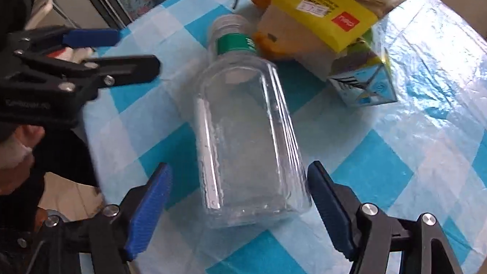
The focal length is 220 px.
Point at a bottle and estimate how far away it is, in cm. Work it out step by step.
Location: (246, 135)
Opposite edges: (194, 131), (288, 110)
Size in pixels = sqrt((288 - 194)**2 + (131 - 110)**2) = 96 px
Actual size ~ 5.3 cm
Distance from the camera = focal length * actual size / size in pixels = 220 * 5.3 / 96 = 12.1 cm
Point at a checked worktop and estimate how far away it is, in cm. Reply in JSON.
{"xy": [420, 156], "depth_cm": 13.5}
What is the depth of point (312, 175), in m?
0.102
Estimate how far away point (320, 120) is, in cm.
16.8
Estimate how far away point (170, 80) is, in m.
0.211
